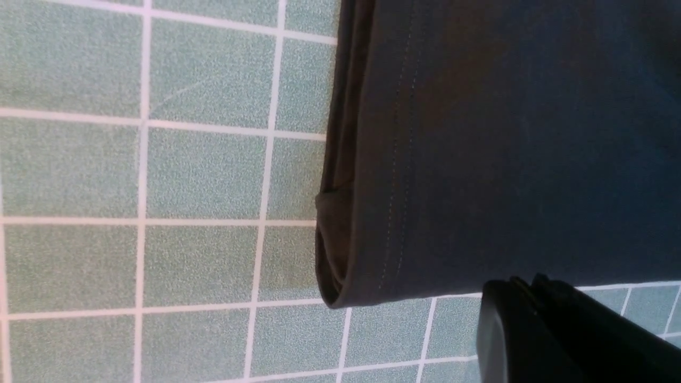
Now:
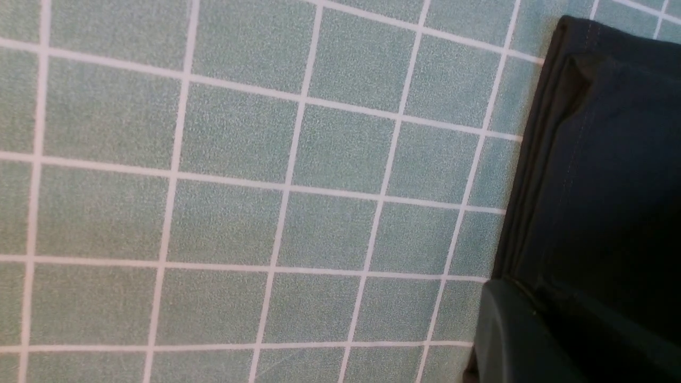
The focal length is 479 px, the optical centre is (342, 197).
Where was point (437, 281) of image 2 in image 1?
[415, 365]
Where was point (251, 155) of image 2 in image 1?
[214, 281]
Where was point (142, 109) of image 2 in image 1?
[101, 257]
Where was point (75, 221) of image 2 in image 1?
[48, 366]
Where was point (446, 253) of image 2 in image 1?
[421, 339]
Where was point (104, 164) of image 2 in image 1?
[69, 312]
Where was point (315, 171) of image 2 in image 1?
[280, 286]
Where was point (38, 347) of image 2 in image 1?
out of view
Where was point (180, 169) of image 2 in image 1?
[144, 305]
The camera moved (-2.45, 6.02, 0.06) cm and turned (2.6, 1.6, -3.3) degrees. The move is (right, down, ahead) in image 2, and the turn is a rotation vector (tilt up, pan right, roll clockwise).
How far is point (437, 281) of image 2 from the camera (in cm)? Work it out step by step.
In image 1: (415, 365)
Lens distortion: small
Without the rotation = (415, 365) rotated by (-2.6, -1.6, 3.3) degrees = (392, 393)
Parallax in y = 393 - 281 = 112 px
Pixels from centre = 393 - 197 = 196 px
Depth = (focal length × move down - pixels from centre × move ahead) / parallax = (479 × 6.02 - 196 × 0.06) / 112 = (2883.58 - 11.76) / 112 = 2871.82 / 112 = 25.6 cm
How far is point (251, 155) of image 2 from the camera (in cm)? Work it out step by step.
In image 1: (214, 281)
Lens distortion: small
Without the rotation = (214, 281) rotated by (-2.6, -1.6, 3.3) degrees = (193, 296)
Parallax in y = 296 - 155 = 141 px
Pixels from centre = 296 - 197 = 99 px
Depth = (focal length × move down - pixels from centre × move ahead) / parallax = (479 × 6.02 - 99 × 0.06) / 141 = (2883.58 - 5.94) / 141 = 2877.64 / 141 = 20.4 cm
